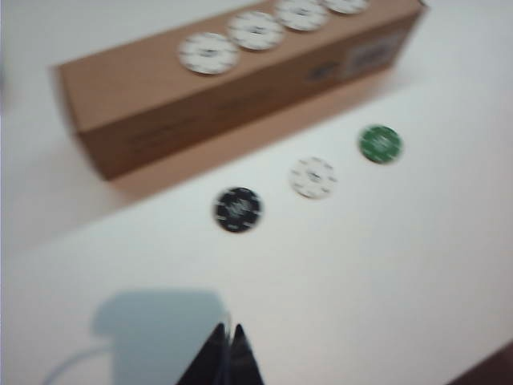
Q: How wide is the chip from the gripper's point of view?
A: 0.040 m.
Q: How far away does the rectangular box sit from the point where this was shot?
A: 0.276 m.
Q: Estimate the true distance between the chip at (380, 144) and the rectangular box at (240, 89).
A: 0.137 m.
